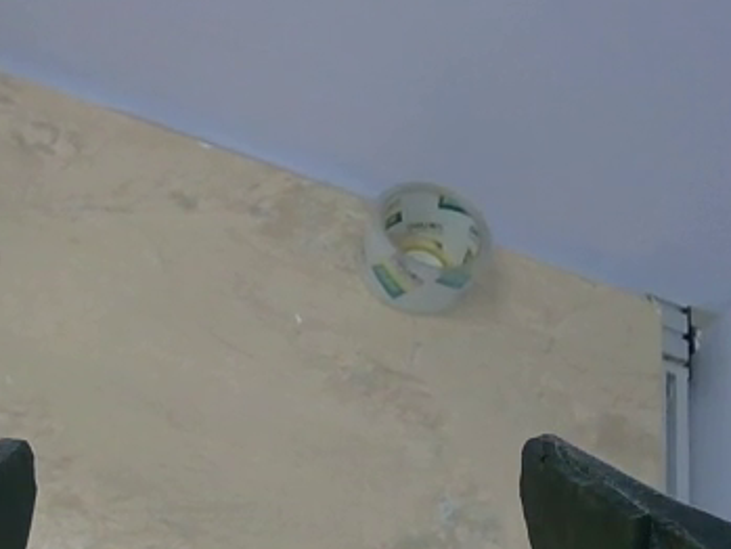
Tell me if the spot at (585, 158) is beyond 60 in from the camera.
[1] No
[2] Yes

1

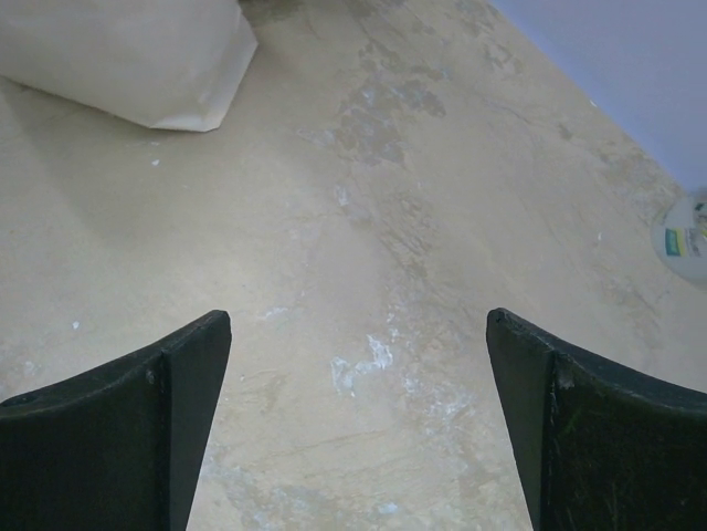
Tell me if the spot at (621, 246) is beyond 9 in from the camera.
[1] Yes
[2] No

1

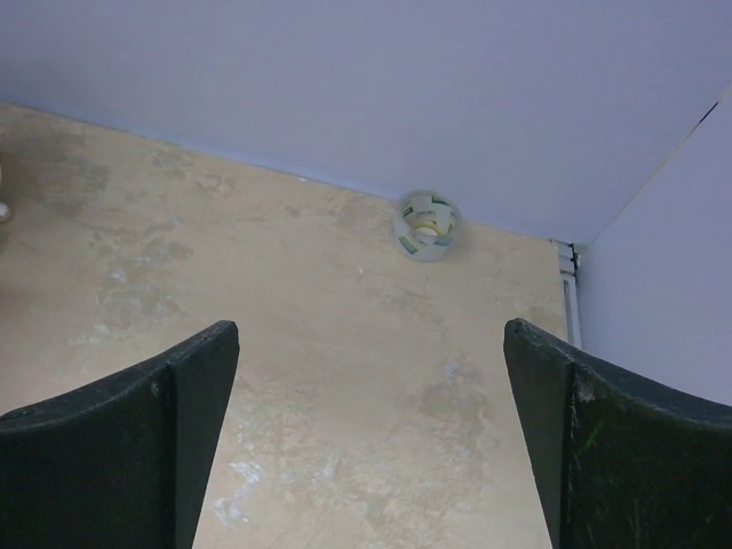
Tell me if the spot at (637, 229) is beyond 58 in from the camera.
[1] Yes
[2] No

2

